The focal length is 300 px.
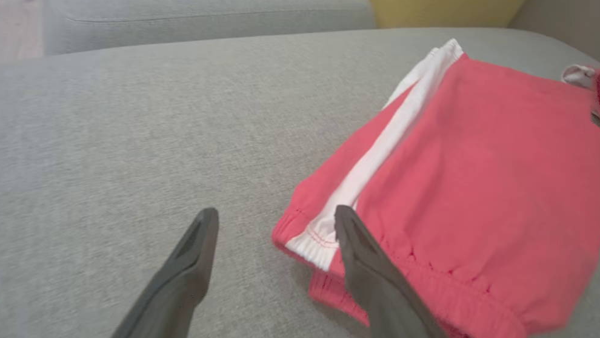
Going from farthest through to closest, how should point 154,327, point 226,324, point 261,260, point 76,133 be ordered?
1. point 76,133
2. point 261,260
3. point 226,324
4. point 154,327

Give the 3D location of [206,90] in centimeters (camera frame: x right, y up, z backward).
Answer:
(-7.6, 6.4, -24.0)

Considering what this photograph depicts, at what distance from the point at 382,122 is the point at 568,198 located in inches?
5.13

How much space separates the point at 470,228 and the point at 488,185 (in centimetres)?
4.9

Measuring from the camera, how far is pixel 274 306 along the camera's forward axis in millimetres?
141

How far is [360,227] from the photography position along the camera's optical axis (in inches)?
3.65

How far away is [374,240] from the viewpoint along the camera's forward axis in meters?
0.088

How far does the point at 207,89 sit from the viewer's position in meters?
0.241

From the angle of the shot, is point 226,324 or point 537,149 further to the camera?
point 537,149

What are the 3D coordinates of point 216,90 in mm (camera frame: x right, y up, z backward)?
(-69, 64, -242)

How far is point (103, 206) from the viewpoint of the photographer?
0.155 meters

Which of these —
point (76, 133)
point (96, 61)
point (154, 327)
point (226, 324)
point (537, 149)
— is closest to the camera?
point (154, 327)

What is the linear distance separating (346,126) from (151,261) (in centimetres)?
16.7

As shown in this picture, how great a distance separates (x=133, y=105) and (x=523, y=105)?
1.040 feet

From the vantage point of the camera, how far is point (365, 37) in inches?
14.56

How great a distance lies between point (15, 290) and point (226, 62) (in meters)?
0.229

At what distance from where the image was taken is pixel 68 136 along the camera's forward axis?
0.602ft

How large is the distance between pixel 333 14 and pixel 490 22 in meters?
0.360

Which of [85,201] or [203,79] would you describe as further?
[203,79]

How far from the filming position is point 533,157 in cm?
22.1

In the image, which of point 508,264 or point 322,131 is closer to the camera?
point 508,264

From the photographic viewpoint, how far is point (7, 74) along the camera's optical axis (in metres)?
0.219

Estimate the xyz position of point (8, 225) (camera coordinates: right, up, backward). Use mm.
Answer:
(-154, -29, -138)
